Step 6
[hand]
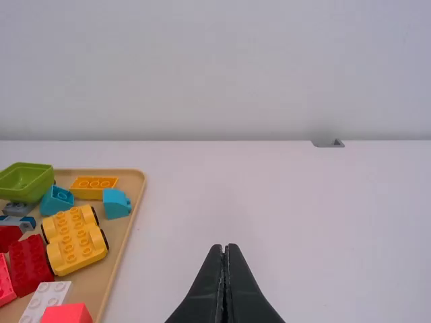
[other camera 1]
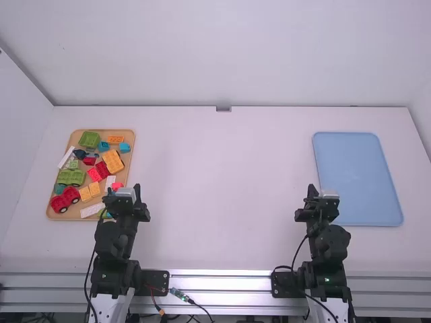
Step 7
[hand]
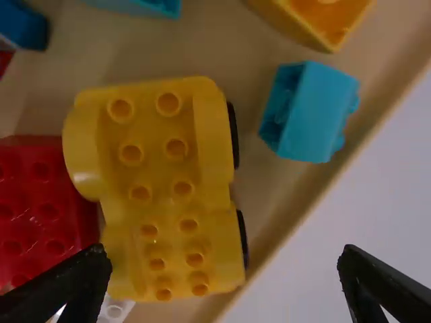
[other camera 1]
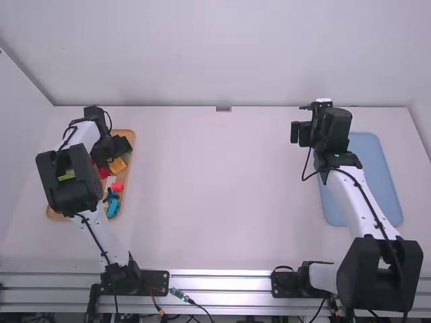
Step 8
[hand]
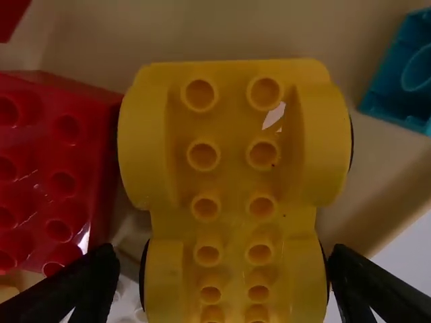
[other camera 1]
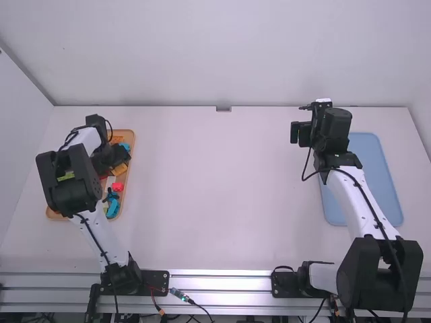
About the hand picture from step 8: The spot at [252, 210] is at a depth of 0.074 m.
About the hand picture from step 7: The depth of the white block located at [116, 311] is 0.137 m.
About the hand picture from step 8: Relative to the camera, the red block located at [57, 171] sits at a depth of 0.073 m.
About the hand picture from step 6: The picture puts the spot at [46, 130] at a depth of 0.577 m.
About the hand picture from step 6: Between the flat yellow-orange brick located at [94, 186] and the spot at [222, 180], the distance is 0.199 m.
